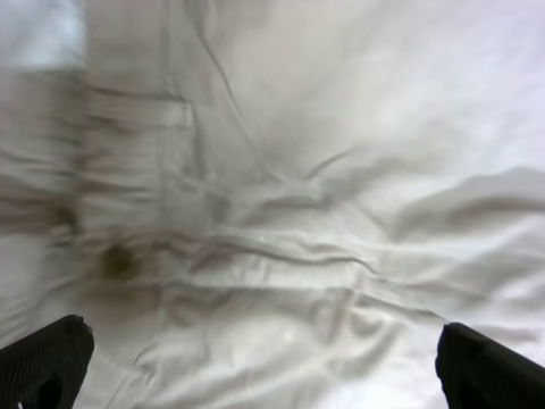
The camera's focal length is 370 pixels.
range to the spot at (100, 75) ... 19 cm.
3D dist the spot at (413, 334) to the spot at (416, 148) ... 15 cm.
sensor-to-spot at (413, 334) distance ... 29 cm.
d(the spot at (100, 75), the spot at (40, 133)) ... 5 cm.
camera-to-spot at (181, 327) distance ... 25 cm.
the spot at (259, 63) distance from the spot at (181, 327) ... 18 cm.
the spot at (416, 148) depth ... 23 cm.
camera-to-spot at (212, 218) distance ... 23 cm.
